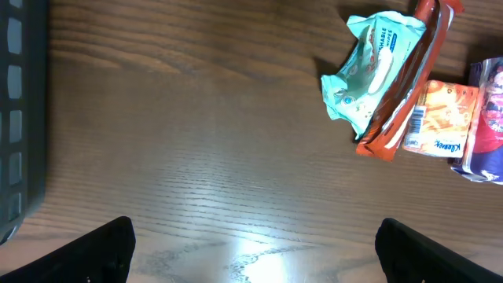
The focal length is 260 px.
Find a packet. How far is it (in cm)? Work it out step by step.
Location: (441, 119)
Endpoints: (431, 155), (449, 84)
Span in the image = sqrt((449 - 431)**2 + (155 - 84)**2) = 73 px
Real span ~ 7.2 cm
Depth = focal length * real span / span in the image = 260 * 7.2 / 73 = 25.6 cm
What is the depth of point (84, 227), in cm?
28.0
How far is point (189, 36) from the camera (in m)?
0.259
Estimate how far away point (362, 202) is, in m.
0.291
